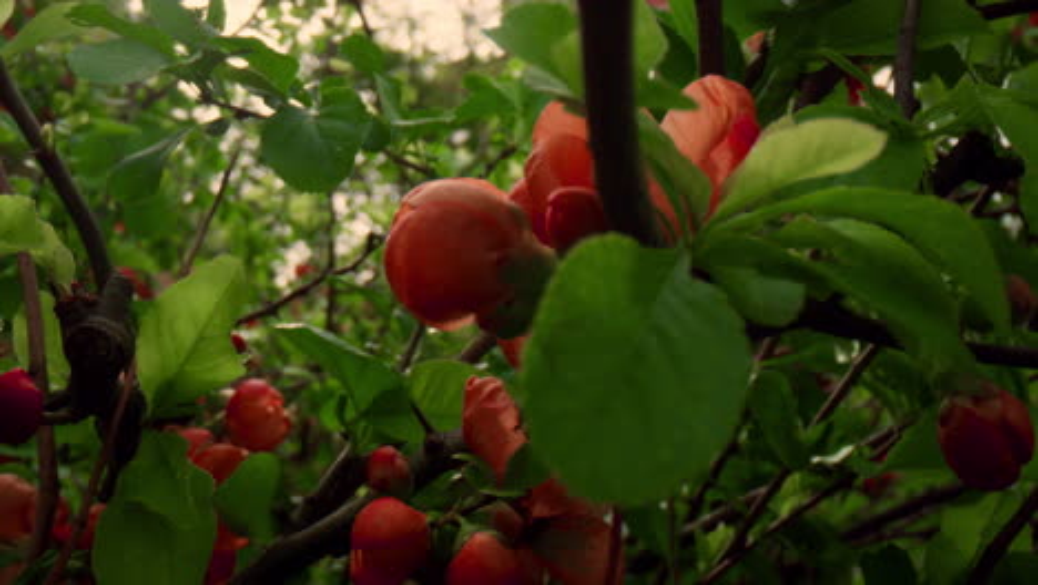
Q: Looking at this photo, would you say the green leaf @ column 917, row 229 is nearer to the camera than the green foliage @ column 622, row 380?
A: No
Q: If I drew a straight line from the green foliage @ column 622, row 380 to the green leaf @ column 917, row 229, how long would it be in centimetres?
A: Estimated: 5.9 centimetres.
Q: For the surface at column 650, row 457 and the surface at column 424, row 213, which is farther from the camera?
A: The surface at column 424, row 213 is further.
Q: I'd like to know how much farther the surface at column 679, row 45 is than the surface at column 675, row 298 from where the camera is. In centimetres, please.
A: Approximately 11.2 centimetres.
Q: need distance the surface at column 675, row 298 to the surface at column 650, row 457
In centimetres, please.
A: My estimate is 2.6 centimetres.
